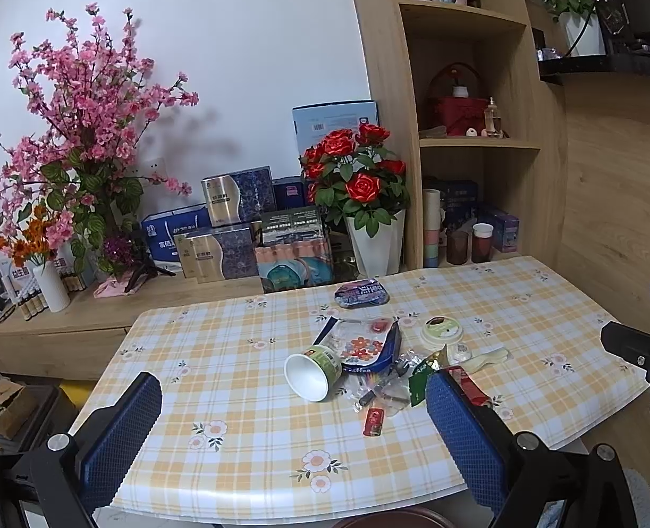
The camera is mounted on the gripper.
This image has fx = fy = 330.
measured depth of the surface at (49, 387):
30.9 in
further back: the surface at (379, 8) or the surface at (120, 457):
The surface at (379, 8)
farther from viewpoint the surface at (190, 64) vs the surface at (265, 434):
The surface at (190, 64)
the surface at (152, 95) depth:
30.1 in
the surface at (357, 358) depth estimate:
21.1 in
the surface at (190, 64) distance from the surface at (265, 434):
44.9 in
